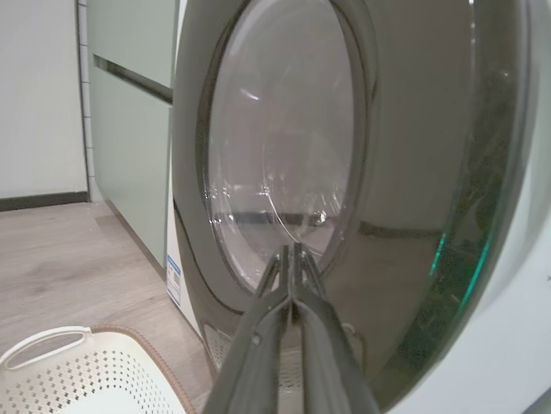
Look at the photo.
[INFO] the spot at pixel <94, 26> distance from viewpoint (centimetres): 75
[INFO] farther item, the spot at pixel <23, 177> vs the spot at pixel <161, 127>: spot at pixel <23, 177>
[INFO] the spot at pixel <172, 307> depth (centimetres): 71
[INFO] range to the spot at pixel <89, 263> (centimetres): 79
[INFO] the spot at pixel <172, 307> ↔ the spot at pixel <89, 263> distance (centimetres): 29
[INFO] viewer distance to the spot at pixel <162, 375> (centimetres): 41
